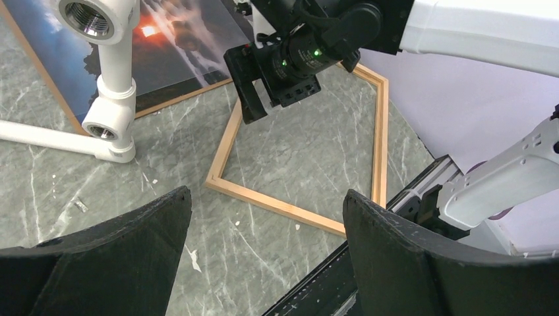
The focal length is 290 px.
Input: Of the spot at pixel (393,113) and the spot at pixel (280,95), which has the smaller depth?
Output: The spot at pixel (280,95)
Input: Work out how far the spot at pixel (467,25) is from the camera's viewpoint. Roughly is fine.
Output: Around 235 millimeters
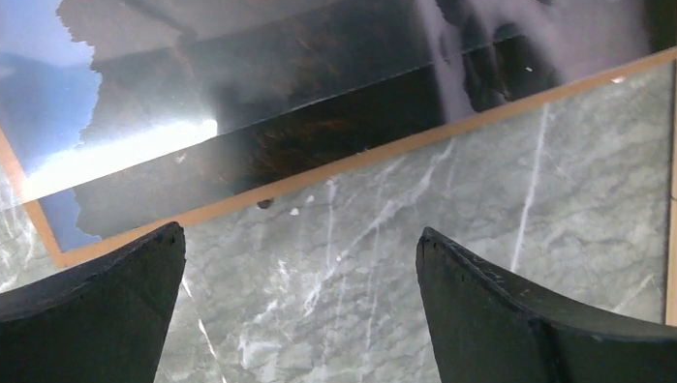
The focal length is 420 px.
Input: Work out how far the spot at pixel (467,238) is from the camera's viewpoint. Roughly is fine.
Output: Around 233 millimeters
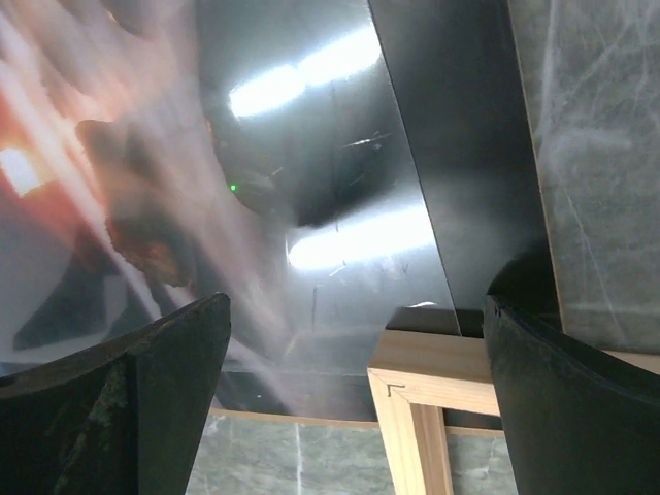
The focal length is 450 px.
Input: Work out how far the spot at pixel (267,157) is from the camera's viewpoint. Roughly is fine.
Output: Around 154 millimeters
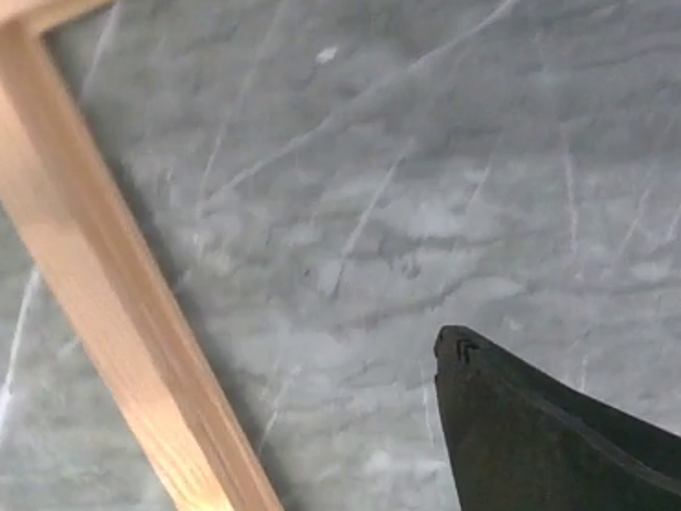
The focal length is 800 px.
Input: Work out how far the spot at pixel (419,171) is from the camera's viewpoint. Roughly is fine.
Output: Around 199 millimeters
